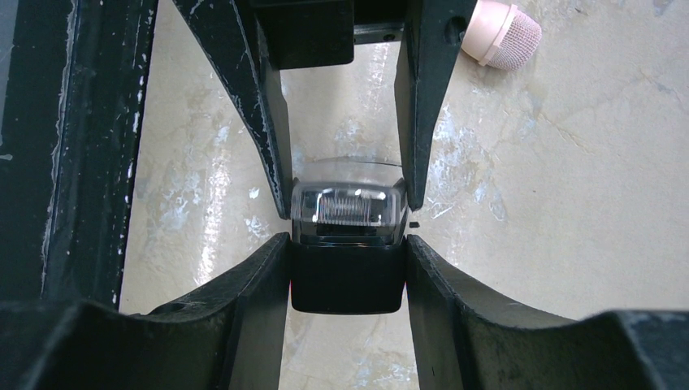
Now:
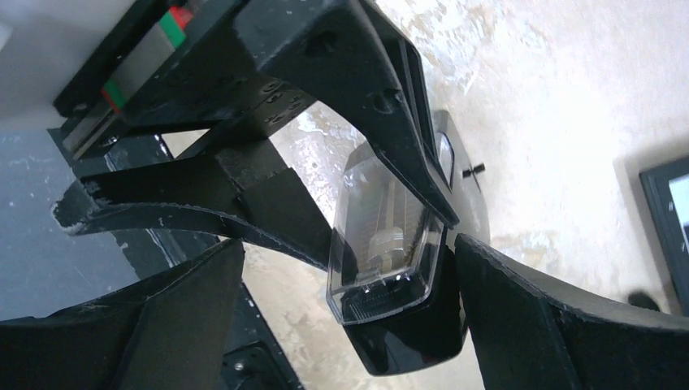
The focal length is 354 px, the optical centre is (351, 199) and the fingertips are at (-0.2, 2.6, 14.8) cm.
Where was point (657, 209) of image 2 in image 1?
out of view
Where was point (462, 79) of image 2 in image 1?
[438, 206]
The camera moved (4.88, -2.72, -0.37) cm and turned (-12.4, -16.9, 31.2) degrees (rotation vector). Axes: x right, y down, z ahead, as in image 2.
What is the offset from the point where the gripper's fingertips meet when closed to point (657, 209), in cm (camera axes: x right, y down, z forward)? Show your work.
Match in image 1: out of view, so can't triangulate
Depth ≈ 26.0 cm
Right of the camera ≈ 22.9 cm
Down from the camera ≈ 0.7 cm
From the fingertips = (right, down, depth) - fingertips = (22.9, 0.7, 26.0) - (-0.2, 2.6, 14.8) = (23.1, -1.9, 11.2) cm
Between the fingers? no
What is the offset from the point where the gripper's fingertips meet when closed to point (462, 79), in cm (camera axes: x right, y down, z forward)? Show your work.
Match in image 1: (438, 206)
Lens distortion: small
With the camera's turn undone = (438, 206) rotated by (12.4, 16.9, -31.2) degrees = (528, 42)
Shift in x = 528 - 462 = 66 px
Pixels from centre = 528 - 351 = 177 px
Depth = (focal length · move right - pixels from centre · move ahead) / shift = (354 · 4.88 - 177 · (-0.37)) / 66 = (1727.52 - (-65.49)) / 66 = 1793.01 / 66 = 27.2 cm
Right of the camera ≈ 8.7 cm
Down from the camera ≈ -9.4 cm
From the fingertips = (right, down, depth) - fingertips = (8.7, -9.4, 27.2) - (-0.2, 2.6, 14.8) = (8.9, -12.0, 12.4) cm
Between the fingers? no
